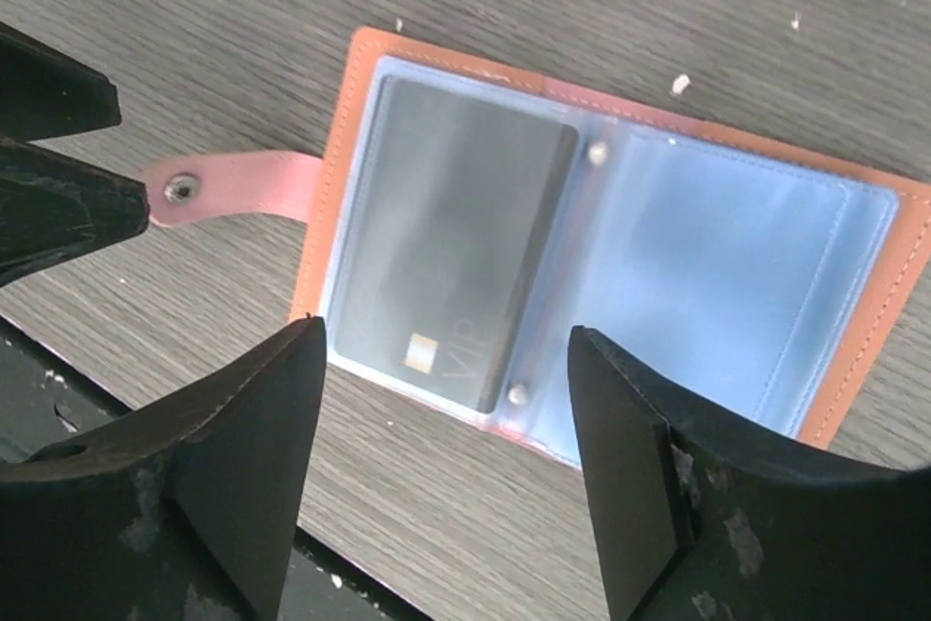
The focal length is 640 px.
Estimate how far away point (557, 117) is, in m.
0.170
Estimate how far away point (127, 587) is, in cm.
6.5
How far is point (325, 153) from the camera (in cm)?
20.1
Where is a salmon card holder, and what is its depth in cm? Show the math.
Pixel: (525, 207)
Edges: (482, 428), (578, 86)
Apparent size = √((578 − 482)² + (428 − 86)²) = 355 px
True size ≈ 10.2 cm
Depth = focal length × true size ÷ apparent size = 640 × 10.2 ÷ 355 = 18.4 cm
